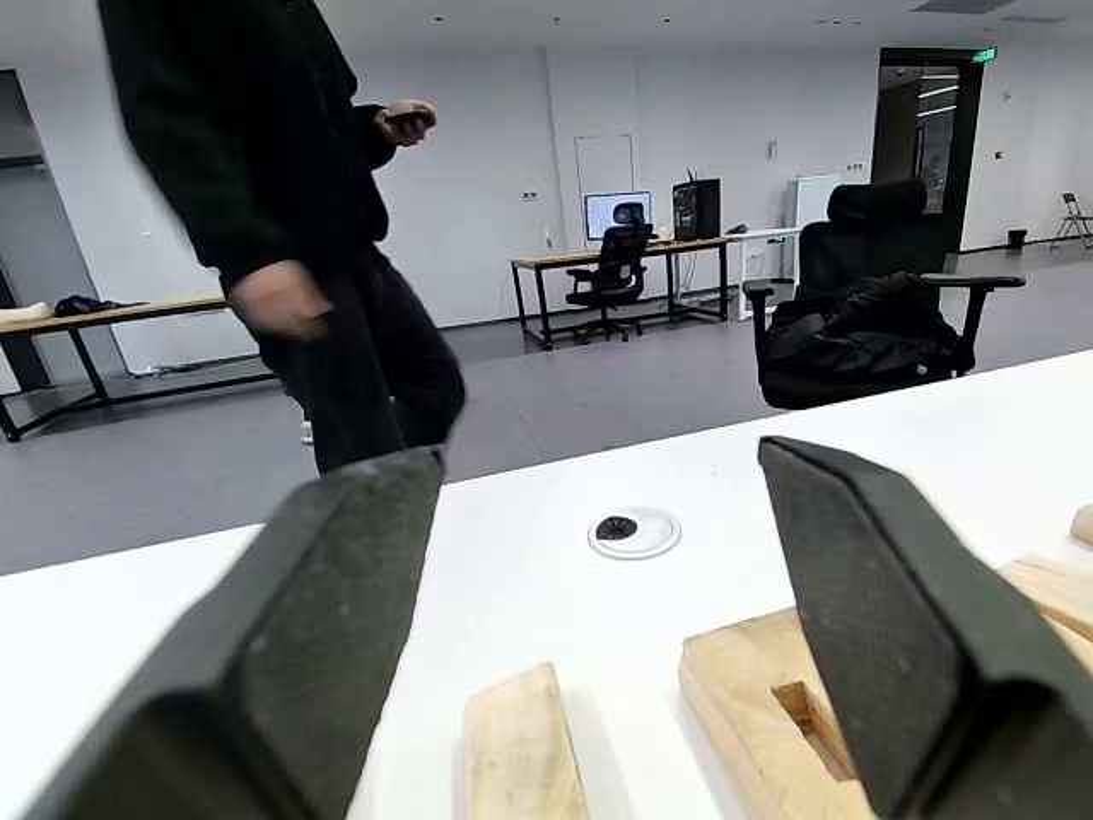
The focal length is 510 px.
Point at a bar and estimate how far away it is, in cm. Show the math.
Position in the image: (521, 752)
Edge pixels: (463, 741), (571, 741)
Span in pixels = 571 − 463 = 108 px
Real span ≈ 4.4 cm
Depth = focal length × real span / span in pixels = 510 × 4.4 / 108 = 20.8 cm
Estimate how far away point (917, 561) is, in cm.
5.8
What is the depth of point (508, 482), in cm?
42.2
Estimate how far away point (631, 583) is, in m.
0.305
